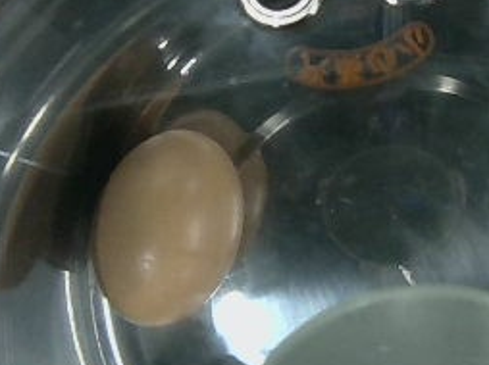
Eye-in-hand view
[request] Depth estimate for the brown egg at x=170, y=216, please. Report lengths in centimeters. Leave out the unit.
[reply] 24.5
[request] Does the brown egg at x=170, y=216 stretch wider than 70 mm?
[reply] No
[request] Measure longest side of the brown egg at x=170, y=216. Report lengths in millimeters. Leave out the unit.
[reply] 56
